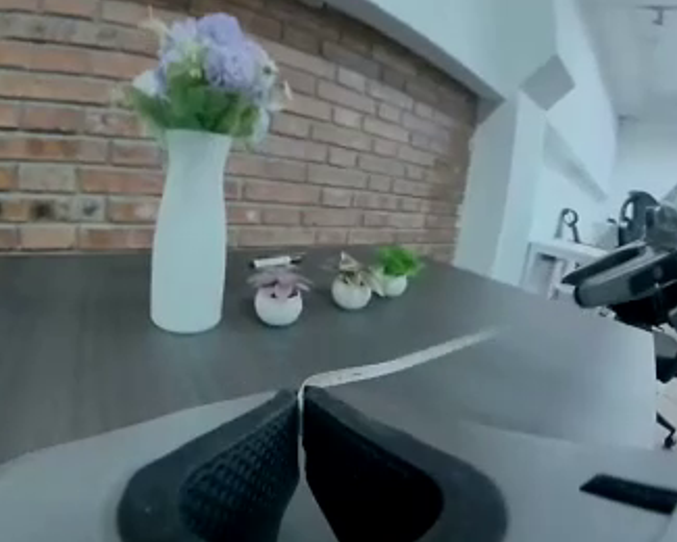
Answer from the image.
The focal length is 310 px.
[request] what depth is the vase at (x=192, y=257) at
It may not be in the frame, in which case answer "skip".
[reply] I'd estimate 32.6 centimetres.
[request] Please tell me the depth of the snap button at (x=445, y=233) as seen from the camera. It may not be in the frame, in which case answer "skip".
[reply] skip
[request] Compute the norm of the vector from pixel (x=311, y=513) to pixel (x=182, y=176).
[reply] 32.4 centimetres or so.
